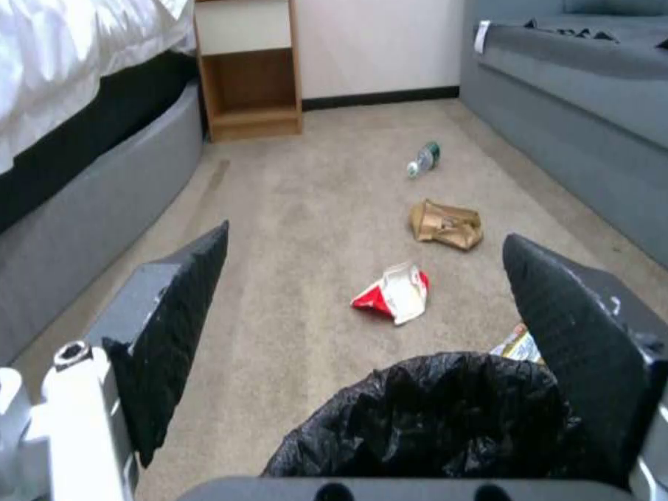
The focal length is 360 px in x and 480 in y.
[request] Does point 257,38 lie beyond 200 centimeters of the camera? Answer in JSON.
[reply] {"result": false}
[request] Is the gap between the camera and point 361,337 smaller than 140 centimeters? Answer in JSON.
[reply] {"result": true}
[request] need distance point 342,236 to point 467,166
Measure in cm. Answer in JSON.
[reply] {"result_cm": 56.0}
